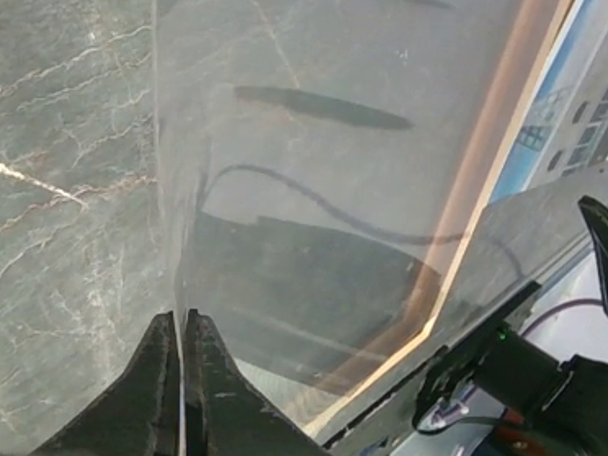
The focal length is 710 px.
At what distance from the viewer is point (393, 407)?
589 mm

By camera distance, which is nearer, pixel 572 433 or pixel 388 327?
pixel 388 327

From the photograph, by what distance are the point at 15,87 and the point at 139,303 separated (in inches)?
4.07

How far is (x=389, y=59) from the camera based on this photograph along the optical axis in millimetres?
289

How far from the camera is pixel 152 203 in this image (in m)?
0.221

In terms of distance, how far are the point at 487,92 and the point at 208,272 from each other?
19.0cm

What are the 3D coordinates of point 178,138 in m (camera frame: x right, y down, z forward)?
(-0.038, -0.027, 0.213)

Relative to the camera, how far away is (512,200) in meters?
0.536

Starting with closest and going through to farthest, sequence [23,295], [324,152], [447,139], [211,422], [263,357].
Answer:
[211,422] < [23,295] < [324,152] < [263,357] < [447,139]

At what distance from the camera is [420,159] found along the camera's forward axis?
36.2cm

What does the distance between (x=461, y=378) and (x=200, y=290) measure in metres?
0.453

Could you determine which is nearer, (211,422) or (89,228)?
(211,422)

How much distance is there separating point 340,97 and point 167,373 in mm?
188

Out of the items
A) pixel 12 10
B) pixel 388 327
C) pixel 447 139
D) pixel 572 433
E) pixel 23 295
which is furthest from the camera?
pixel 572 433

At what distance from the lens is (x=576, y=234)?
78.8 cm

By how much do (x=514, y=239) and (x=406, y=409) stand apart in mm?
168

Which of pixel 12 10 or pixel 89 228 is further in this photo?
pixel 89 228

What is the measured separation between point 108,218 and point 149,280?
0.039 m

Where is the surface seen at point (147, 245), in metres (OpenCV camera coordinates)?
(-0.052, 0.006, 0.230)

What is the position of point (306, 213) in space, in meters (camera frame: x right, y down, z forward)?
(0.000, -0.006, 0.299)

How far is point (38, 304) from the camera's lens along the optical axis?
0.203 meters

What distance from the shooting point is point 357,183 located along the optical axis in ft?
1.058

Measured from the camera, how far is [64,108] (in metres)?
0.174
